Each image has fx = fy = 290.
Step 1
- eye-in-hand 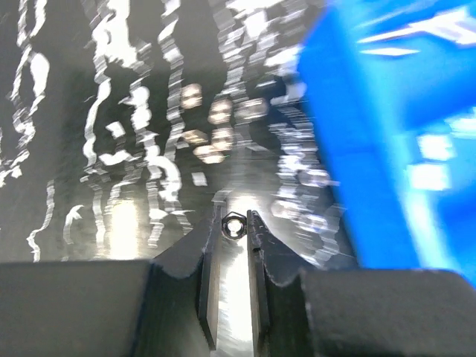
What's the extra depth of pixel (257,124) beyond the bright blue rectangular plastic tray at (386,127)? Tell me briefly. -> Roughly 0.078 metres farther from the camera.
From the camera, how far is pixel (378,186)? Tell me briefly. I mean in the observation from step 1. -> Looks like 0.173 metres.
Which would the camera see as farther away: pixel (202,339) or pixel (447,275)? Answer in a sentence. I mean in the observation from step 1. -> Pixel (202,339) is deeper.
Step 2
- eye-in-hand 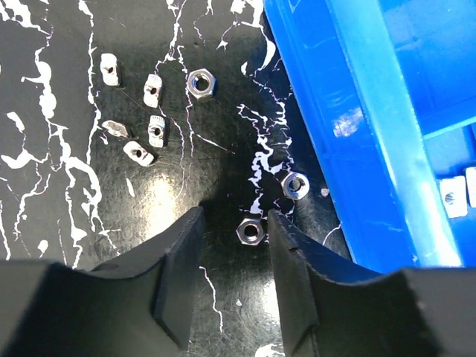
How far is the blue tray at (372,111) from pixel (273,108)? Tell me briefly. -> Around 0.087 metres, point to point.
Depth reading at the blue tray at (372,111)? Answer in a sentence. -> The depth is 0.064 metres.
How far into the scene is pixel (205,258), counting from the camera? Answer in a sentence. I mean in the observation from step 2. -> The camera is 0.156 metres from pixel (205,258).
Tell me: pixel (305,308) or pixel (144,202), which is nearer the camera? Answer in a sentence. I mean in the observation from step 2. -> That's pixel (305,308).
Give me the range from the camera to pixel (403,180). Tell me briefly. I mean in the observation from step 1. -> 0.145 metres.
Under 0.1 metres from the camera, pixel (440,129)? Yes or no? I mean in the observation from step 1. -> no
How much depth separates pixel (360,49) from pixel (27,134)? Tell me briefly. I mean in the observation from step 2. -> About 0.089 metres.
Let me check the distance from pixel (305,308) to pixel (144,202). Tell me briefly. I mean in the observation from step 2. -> Around 0.107 metres.
